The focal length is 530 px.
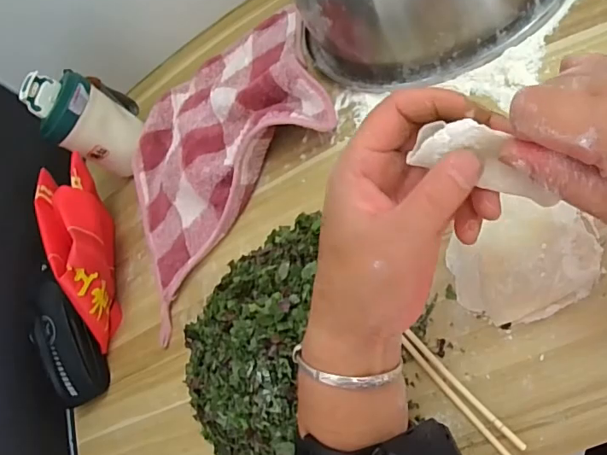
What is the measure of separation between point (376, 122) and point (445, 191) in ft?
0.166

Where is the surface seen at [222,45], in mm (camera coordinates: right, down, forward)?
(-117, -228, 649)

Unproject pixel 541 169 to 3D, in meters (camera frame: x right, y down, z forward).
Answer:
(0.094, -0.025, 0.196)

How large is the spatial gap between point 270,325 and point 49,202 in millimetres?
328

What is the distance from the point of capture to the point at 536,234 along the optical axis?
319 mm

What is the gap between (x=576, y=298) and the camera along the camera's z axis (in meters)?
0.292

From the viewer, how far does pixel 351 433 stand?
0.266 metres

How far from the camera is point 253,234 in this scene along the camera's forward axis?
0.496 metres

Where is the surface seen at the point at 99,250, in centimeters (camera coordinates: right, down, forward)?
(-22.7, 1.9, 54.5)

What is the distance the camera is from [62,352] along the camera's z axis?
556 millimetres

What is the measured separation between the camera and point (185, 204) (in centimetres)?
55.2

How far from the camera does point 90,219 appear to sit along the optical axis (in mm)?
548

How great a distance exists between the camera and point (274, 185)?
49.6 centimetres

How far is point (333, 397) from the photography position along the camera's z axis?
267mm
